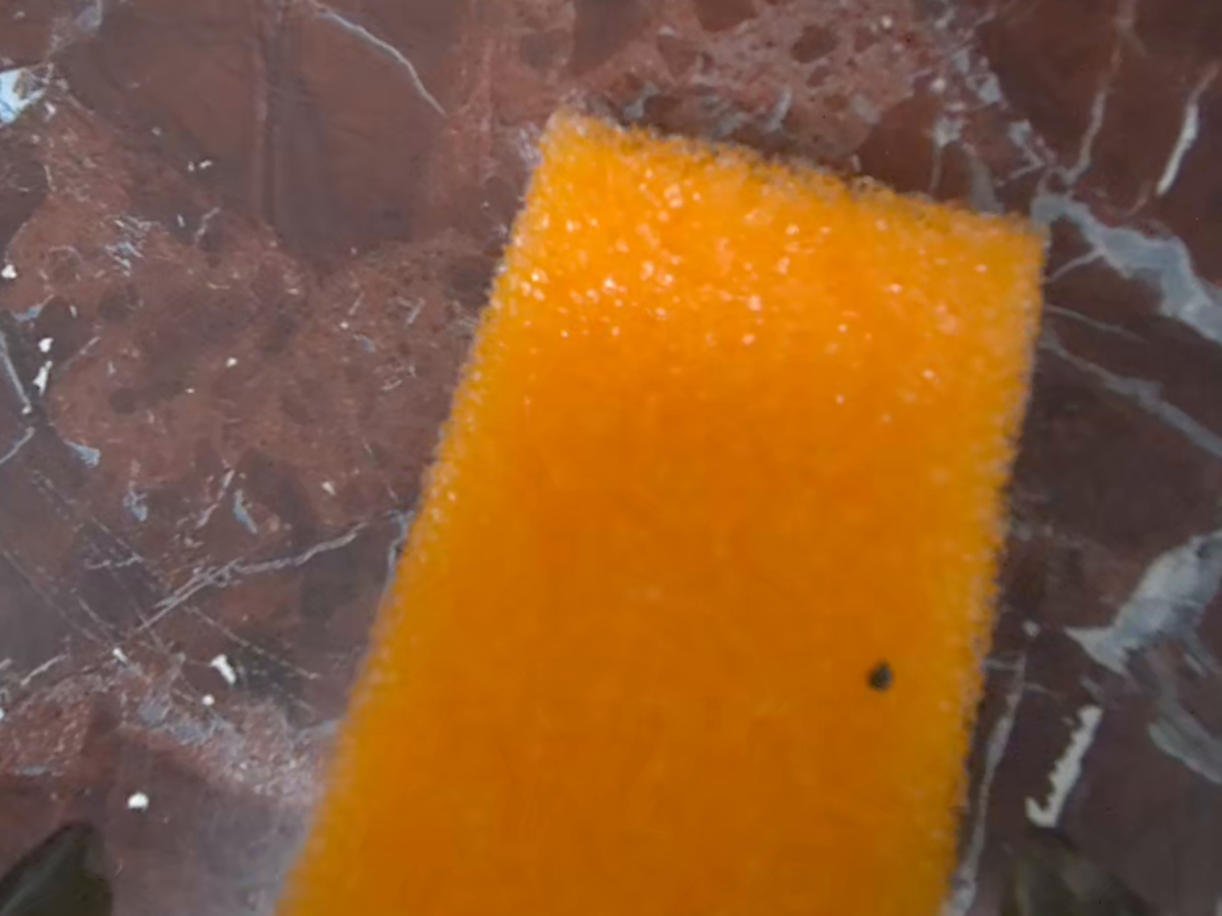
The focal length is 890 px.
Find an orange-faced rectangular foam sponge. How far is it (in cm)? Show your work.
Location: (609, 908)
Edge pixels: (389, 594), (965, 738)
Size in pixels = sqrt((965 - 389)**2 + (738 - 594)**2) = 594 px
Physical size ~ 6.9 cm
Distance = focal length * physical size / size in pixels = 890 * 6.9 / 594 = 10.3 cm
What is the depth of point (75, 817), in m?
0.153
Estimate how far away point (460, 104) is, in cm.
15.5
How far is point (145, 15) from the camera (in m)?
0.168
